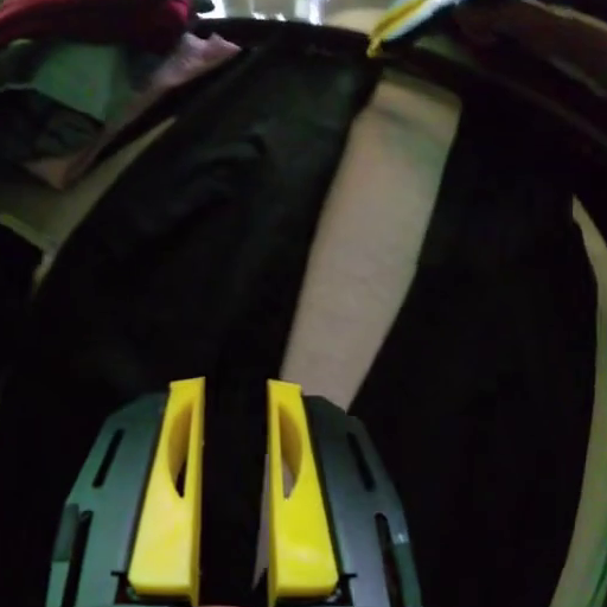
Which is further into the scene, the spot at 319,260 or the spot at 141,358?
spot at 319,260
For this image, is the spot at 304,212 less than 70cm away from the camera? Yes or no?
Yes.
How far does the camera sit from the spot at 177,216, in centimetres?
32.7
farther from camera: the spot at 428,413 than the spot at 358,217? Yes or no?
No.
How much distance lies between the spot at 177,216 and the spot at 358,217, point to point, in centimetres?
18.9
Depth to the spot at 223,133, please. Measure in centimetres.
38.8
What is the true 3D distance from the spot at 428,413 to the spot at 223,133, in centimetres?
38.3
